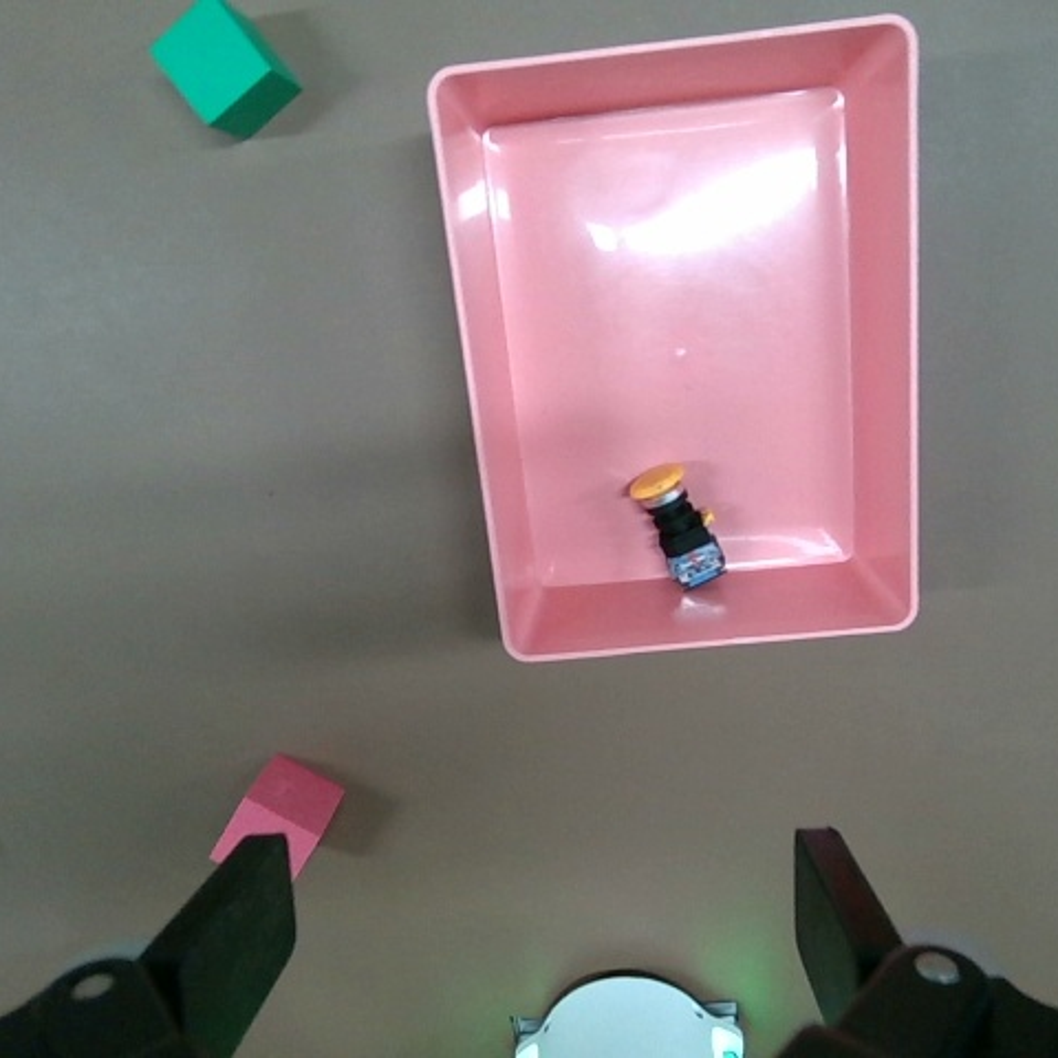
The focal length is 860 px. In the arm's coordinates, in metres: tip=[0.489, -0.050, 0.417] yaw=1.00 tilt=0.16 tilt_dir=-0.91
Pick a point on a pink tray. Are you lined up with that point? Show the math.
Pink tray: pixel (679, 219)
Where the gripper would land: (610, 453)
Error right in the image ≈ 0.045 m
Error up in the image ≈ 0.147 m
Image right, in the arm's axes = (cos(yaw), sin(yaw)) = (cos(1.00), sin(1.00)) = (0.540, 0.841)
Image up, in the arm's axes = (-sin(yaw), cos(yaw)) = (-0.841, 0.540)
Move = error right × image right + error up × image up = 0.045 × (0.540, 0.841) + 0.147 × (-0.841, 0.540) = (-0.099, 0.117) m
New position = tip + move = (0.489, -0.050) + (-0.099, 0.117) = (0.390, 0.067) m
Distance to move = √((-0.099)² + 0.117²) = 0.153 m
Lined up (within 0.02 m)? 0.153 ≥ 0.02, so no
